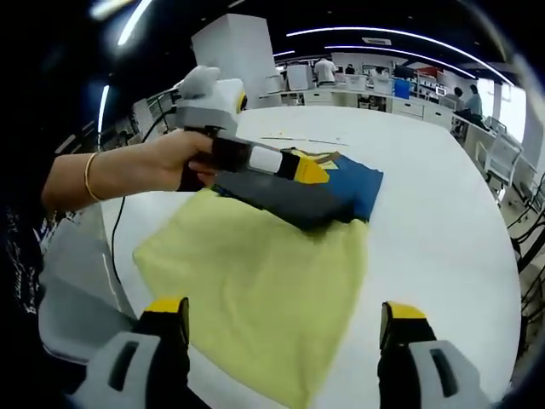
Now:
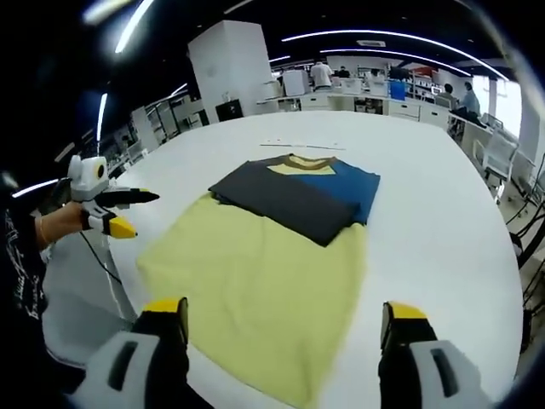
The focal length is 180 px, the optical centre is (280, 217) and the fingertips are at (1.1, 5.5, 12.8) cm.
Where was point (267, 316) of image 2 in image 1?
[264, 314]
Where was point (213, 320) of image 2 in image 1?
[210, 318]
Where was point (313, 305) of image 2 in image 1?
[311, 303]
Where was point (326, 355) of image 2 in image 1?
[324, 356]
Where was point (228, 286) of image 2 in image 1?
[226, 282]
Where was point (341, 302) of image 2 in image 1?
[339, 300]
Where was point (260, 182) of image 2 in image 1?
[260, 175]
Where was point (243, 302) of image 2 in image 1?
[243, 300]
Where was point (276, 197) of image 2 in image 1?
[276, 190]
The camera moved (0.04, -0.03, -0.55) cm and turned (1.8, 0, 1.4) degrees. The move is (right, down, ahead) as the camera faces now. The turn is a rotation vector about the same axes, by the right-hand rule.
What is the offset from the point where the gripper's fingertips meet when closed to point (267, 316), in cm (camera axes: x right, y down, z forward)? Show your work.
Match in image 1: (264, 314)
Lens distortion: too large to triangulate
Depth ~ 17.3 cm
Right of the camera ~ -1.4 cm
Down from the camera ~ 10.7 cm
Offset = (right, down, depth) - fingertips = (-1.4, 10.7, 17.3) - (1.1, 5.5, 12.8) = (-2.5, 5.2, 4.5) cm
Is that point where the fingertips would close? no
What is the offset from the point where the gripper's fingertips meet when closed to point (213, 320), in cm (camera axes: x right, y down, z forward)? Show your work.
Match in image 1: (210, 318)
Lens distortion: too large to triangulate
Depth ~ 17.7 cm
Right of the camera ~ -7.9 cm
Down from the camera ~ 12.2 cm
Offset = (right, down, depth) - fingertips = (-7.9, 12.2, 17.7) - (1.1, 5.5, 12.8) = (-9.0, 6.7, 4.9) cm
Is that point where the fingertips would close? no
